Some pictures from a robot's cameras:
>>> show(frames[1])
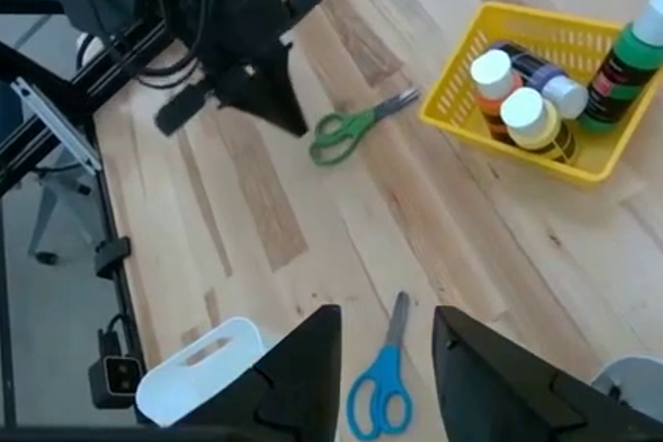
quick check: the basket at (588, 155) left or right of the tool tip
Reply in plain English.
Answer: For alignment with the basket at (588, 155), the direction of travel is right.
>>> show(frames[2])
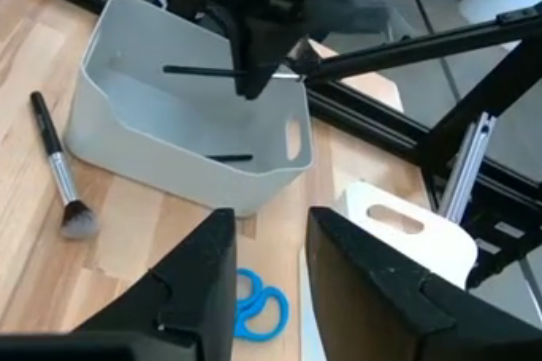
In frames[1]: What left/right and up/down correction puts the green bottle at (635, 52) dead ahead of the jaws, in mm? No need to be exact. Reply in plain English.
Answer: Centering the claw on the green bottle at (635, 52) means moving it 180 mm right and 54 mm up.
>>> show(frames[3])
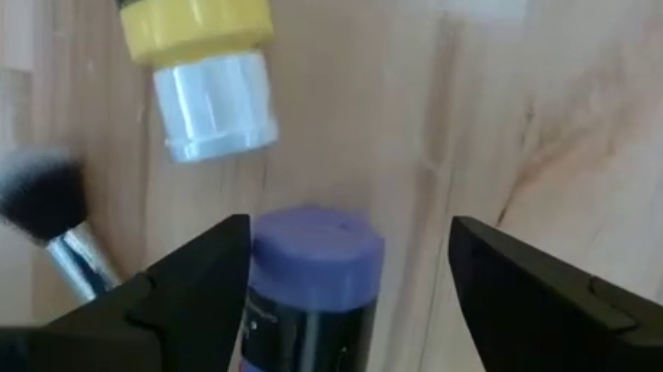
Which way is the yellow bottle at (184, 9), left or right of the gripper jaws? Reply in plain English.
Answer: The lateral correction needed for the yellow bottle at (184, 9) is to the left.
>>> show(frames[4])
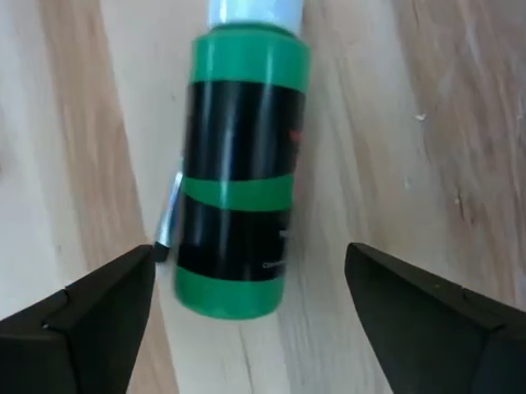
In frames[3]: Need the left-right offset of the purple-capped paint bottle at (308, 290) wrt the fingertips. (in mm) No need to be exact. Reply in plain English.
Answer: Measured left/right from the fingertips, the purple-capped paint bottle at (308, 290) sits 10 mm left.
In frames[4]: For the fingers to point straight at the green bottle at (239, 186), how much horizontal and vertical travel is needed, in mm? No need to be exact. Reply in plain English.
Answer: Lining up the fingers on the green bottle at (239, 186) means moving them 6 mm left and 27 mm up.
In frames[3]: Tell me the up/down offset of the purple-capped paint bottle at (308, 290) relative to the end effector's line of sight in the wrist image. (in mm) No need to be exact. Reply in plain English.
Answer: From the hand camera's perspective, the purple-capped paint bottle at (308, 290) is offset from the gripper centerline by 6 mm down.
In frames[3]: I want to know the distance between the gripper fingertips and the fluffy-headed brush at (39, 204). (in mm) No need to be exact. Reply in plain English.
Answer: From the end effector fingertips to the fluffy-headed brush at (39, 204) it is 90 mm.
